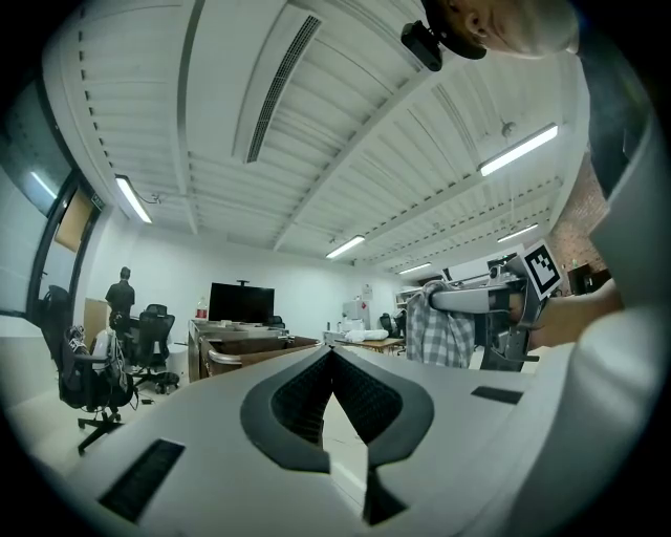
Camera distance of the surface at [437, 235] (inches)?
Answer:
143.6 in from the camera.
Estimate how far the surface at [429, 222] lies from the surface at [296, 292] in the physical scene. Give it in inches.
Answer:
Roughly 139.1 in.
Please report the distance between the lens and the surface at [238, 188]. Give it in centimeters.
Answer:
The surface at [238, 188] sits about 205.0 cm away.
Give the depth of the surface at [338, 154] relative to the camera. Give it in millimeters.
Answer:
It's roughly 1680 mm from the lens.
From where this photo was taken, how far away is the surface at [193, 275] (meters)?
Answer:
About 2.607 m.
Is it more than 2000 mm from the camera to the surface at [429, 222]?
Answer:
Yes.
